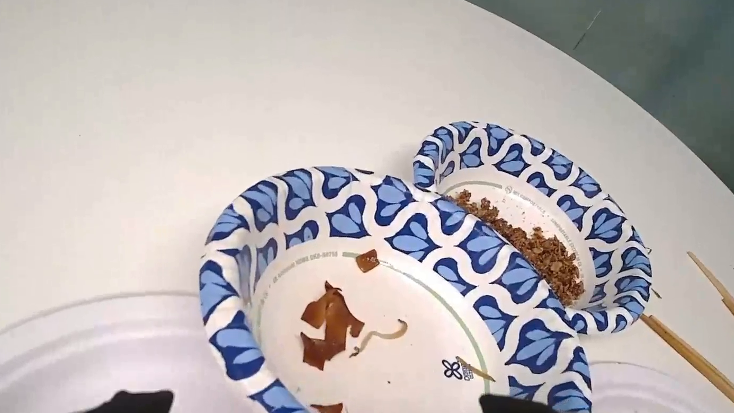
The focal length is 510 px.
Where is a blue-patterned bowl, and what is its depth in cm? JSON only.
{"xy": [503, 166], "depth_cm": 39.8}
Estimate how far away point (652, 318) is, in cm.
36.0
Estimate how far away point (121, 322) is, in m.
0.242
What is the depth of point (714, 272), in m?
0.431
